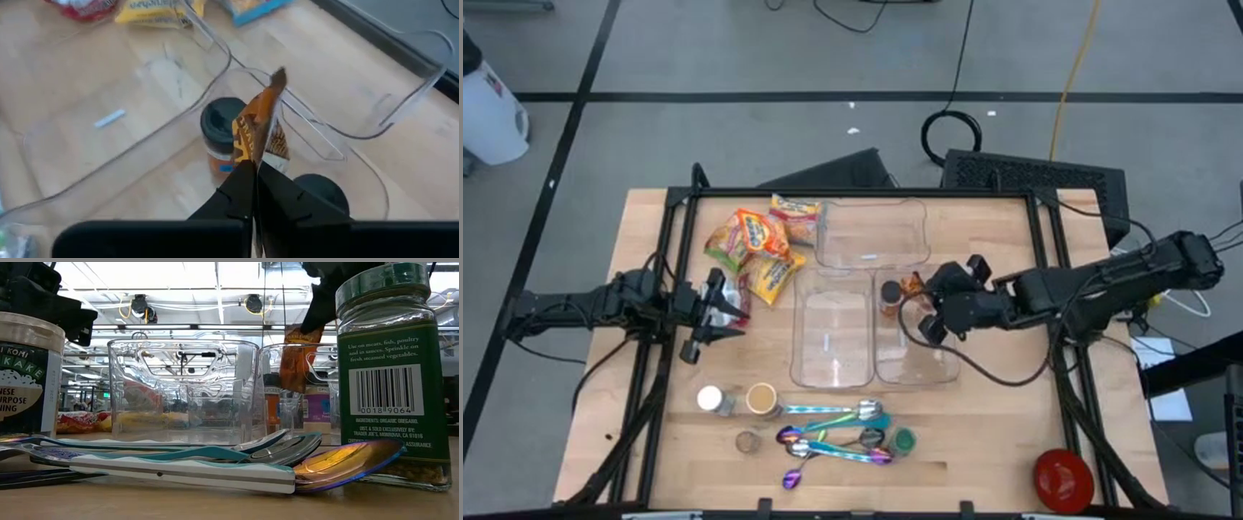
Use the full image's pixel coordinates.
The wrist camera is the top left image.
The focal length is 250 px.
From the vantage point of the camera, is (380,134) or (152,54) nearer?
(380,134)

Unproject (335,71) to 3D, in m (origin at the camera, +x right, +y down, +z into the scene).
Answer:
(0.152, -0.082, 0.351)

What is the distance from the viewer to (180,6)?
0.361 m

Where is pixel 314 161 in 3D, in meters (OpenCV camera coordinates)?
(0.101, 0.038, 0.292)

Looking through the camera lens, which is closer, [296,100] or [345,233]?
[345,233]

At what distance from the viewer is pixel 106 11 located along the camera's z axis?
0.391 meters

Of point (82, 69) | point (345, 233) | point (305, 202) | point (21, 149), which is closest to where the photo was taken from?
point (345, 233)

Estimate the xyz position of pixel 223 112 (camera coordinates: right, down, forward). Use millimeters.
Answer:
(-5, -14, 203)

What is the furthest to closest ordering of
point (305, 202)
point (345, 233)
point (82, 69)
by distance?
point (82, 69) > point (305, 202) > point (345, 233)

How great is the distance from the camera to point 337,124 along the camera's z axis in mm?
313

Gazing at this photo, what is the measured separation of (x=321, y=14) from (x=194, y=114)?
0.273 meters

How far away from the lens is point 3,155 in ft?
0.975

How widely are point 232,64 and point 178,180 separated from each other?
0.181m

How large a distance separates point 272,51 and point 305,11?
108 millimetres

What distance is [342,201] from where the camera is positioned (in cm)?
16.1

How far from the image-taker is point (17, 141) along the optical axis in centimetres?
30.6

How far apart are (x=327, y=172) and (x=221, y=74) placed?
190mm

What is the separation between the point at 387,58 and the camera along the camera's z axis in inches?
14.28

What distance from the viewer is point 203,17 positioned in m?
0.395

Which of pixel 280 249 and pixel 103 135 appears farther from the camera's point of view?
pixel 103 135

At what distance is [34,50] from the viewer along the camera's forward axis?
0.371 m

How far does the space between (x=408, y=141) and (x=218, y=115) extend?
252 mm

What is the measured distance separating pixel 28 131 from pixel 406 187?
1.523ft
